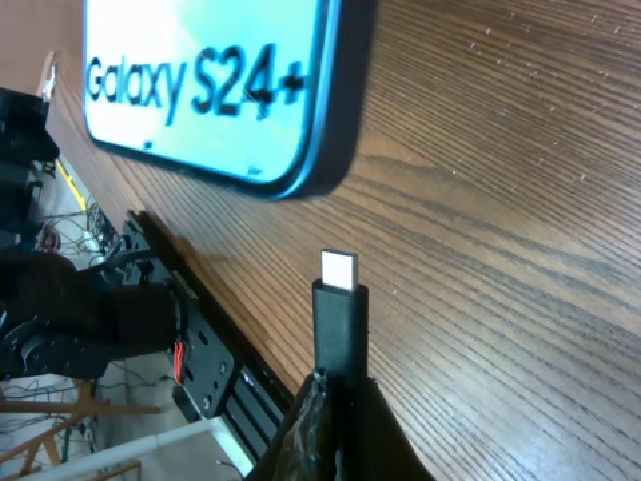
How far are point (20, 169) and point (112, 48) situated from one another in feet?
14.170

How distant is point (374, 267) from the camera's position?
0.288 m

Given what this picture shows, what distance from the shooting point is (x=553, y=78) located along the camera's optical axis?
8.32 inches

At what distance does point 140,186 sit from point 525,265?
44.6 centimetres

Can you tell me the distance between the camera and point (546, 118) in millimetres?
214

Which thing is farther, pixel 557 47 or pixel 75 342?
pixel 75 342

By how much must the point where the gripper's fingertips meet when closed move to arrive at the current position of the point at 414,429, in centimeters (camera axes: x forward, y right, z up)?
(17.1, 5.2, -8.3)

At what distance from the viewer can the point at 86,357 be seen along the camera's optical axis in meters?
0.330

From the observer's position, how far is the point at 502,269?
22.9 centimetres

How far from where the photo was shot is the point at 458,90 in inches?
9.73

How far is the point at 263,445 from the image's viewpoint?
0.335 meters

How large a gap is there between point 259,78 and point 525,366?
0.724ft

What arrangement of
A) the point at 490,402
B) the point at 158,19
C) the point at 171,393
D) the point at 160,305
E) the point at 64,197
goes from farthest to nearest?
the point at 64,197, the point at 171,393, the point at 160,305, the point at 490,402, the point at 158,19

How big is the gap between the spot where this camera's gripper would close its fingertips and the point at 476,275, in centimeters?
16.6

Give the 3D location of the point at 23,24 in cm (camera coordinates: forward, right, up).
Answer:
(68.6, -45.0, 32.9)

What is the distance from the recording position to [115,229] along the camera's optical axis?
0.573m

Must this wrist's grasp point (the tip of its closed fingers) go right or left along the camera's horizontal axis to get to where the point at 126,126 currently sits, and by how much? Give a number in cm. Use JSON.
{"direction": "left", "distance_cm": 4.2}

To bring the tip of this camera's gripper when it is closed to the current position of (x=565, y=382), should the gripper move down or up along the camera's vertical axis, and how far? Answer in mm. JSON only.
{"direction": "down", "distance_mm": 36}

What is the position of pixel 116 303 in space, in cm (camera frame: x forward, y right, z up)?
(36.0, -16.3, -5.1)

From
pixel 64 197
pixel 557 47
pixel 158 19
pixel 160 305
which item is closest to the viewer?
pixel 158 19

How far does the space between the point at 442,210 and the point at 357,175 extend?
0.071 metres

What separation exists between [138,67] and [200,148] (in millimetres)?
26

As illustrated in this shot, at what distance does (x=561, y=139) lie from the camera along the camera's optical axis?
20.9 cm

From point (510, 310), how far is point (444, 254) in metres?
0.049

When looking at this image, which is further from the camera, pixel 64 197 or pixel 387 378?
pixel 64 197

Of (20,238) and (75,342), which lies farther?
(20,238)

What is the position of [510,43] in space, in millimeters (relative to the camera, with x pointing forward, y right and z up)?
(227, 103, 107)
